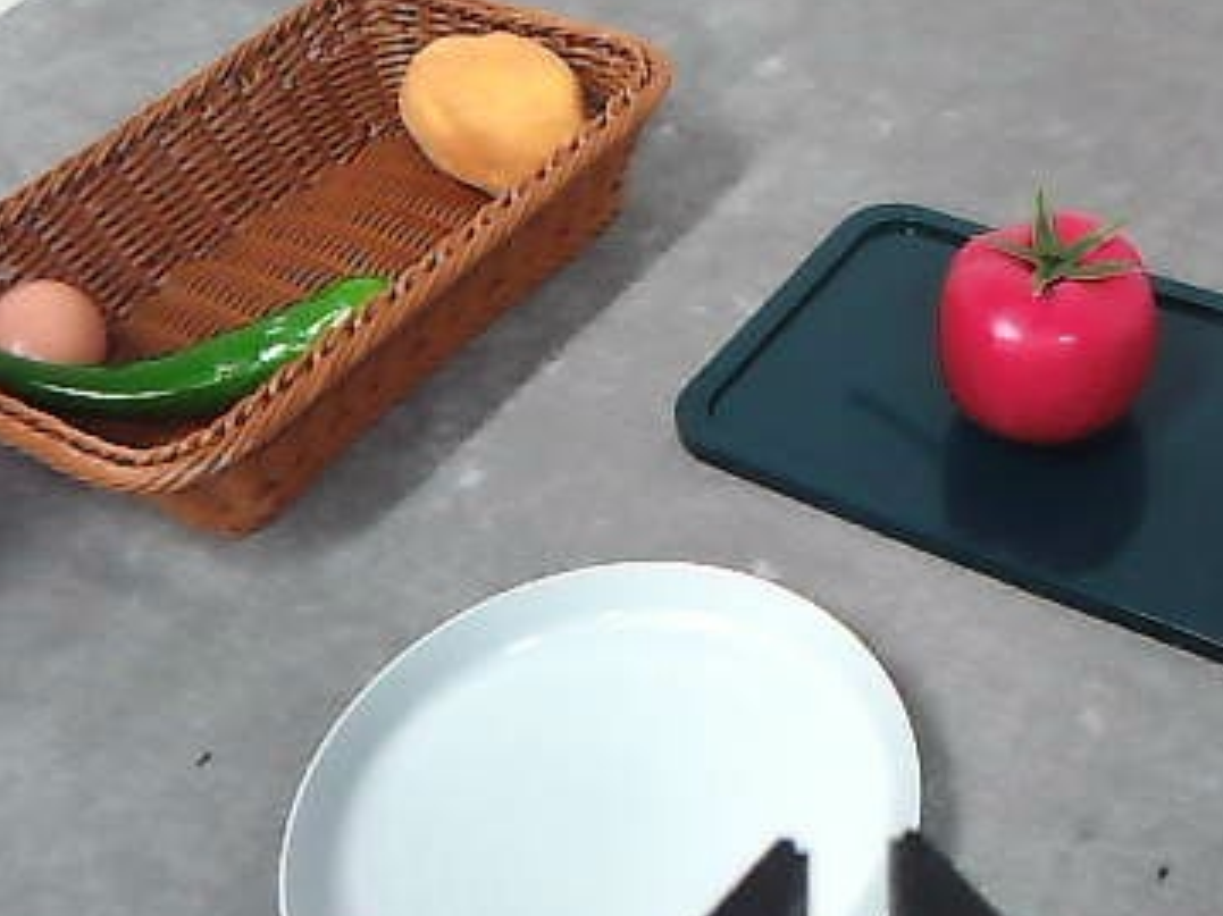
What is the camera-frame offset (left/right, up/down, forward/back) of the green pepper near (212, 372) relative to the tomato near (1044, 318)? Report lengths in millimeters. Count right and down and forward as positive. Format: JSON
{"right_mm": -297, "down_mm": 12, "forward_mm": 61}
Consider the green pepper near (212, 372). Is the white plate near (560, 778) to its right or its left in the image? Format: JSON
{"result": "right"}
Would you say the tomato near (1044, 318) is narrower than 170 millimeters? Format: JSON
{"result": true}
For moving the white plate near (560, 778) to the green pepper near (212, 372), state the direction in the image: up or down. Format: JSON
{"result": "up"}
